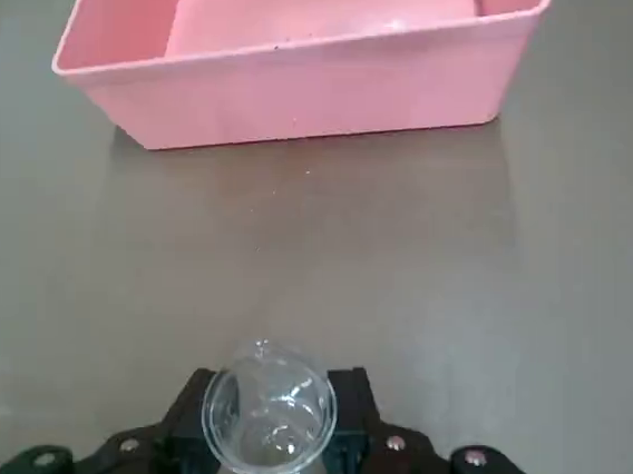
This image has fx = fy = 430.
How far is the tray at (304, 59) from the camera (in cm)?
28.6
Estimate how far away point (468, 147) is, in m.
0.32
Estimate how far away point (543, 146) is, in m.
0.31
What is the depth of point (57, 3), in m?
0.51
